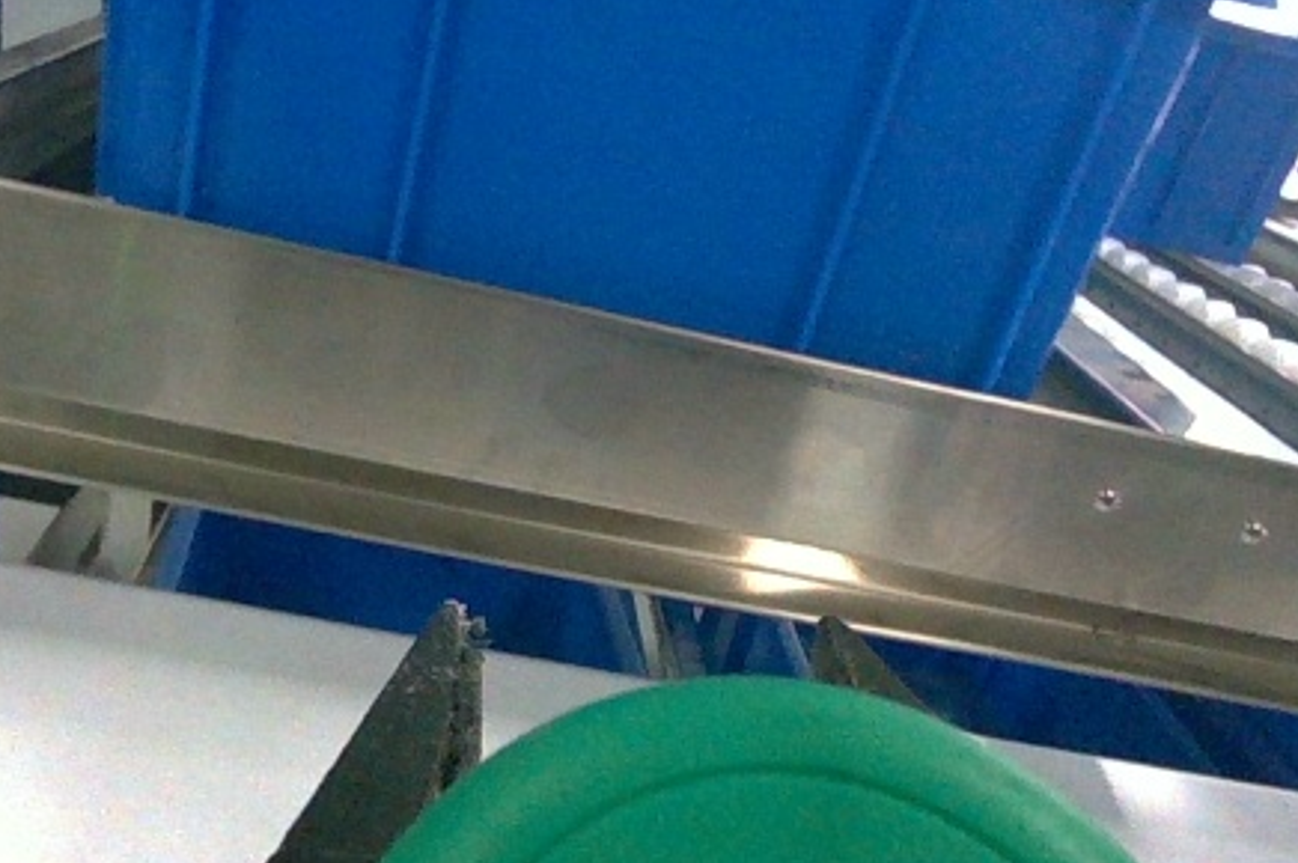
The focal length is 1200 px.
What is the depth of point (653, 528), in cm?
42.5
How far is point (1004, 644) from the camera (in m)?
0.447
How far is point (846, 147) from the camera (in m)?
0.370
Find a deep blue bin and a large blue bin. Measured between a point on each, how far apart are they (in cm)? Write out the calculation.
Deep blue bin: pixel (1257, 87), depth ≈ 88.4 cm
Large blue bin: pixel (489, 28), depth ≈ 35.1 cm
Offset across the image ≈ 56.8 cm
Depth offset = 88.4 - 35.1 = 53.3 cm
Straight-line distance = √(offset across the image² + depth offset²) = √(56.8² + 53.3²) = 77.9 cm
